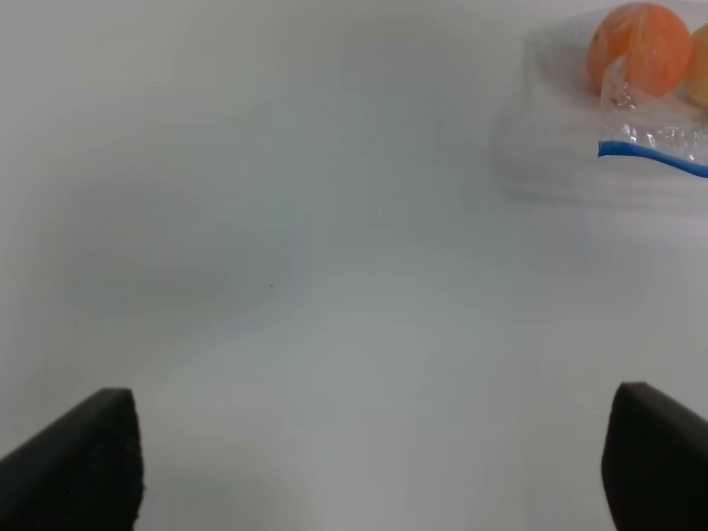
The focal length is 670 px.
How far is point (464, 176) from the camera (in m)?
0.448
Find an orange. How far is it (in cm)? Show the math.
Position in the image: (645, 33)
Endpoints: (590, 42), (689, 54)
Apparent size = √((689 - 590)² + (54 - 42)²) = 100 px
Real size ≈ 6.1 cm
Distance from the camera = focal length × real size / apparent size = 670 × 6.1 / 100 = 40.9 cm
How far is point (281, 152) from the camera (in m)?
0.448
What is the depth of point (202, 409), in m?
0.382
